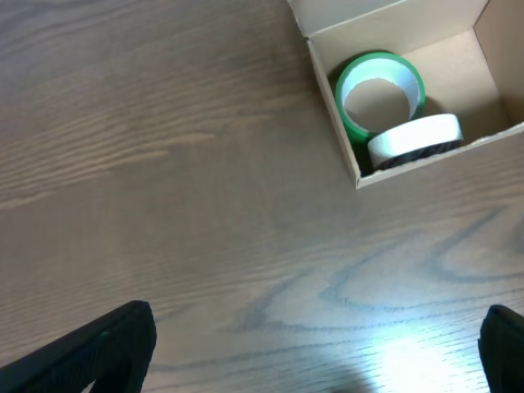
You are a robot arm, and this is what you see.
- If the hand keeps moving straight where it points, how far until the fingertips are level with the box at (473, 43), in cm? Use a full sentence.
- Measured along the approach axis, the fingertips are short of the box at (473, 43) by 36.6 cm.
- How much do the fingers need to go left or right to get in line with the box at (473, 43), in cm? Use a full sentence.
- The lateral shift required before the jaws line up with the box at (473, 43) is 18.0 cm right.
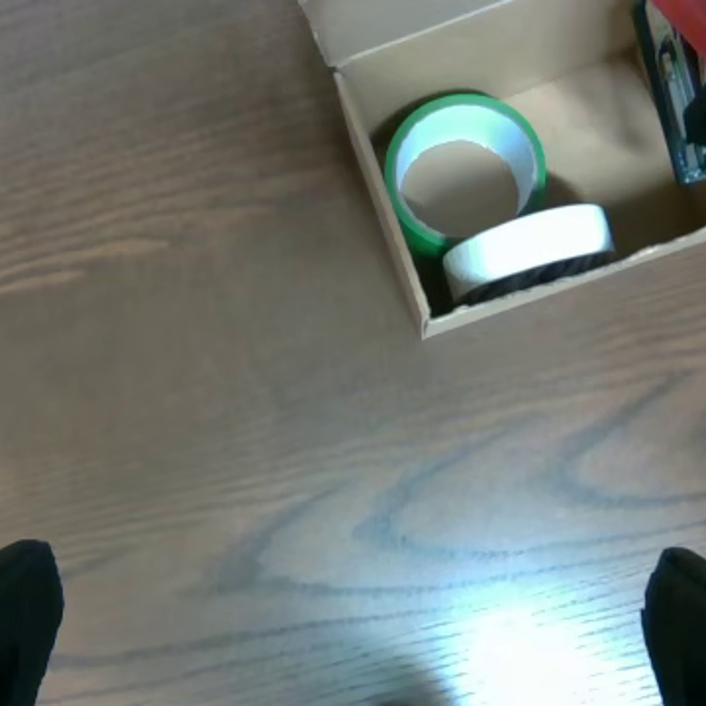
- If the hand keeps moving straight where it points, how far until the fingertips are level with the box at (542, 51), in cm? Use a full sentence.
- Measured along the approach axis, the fingertips are short of the box at (542, 51) by 33.6 cm.
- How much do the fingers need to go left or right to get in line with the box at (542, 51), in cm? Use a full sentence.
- The lateral shift required before the jaws line up with the box at (542, 51) is 11.3 cm right.
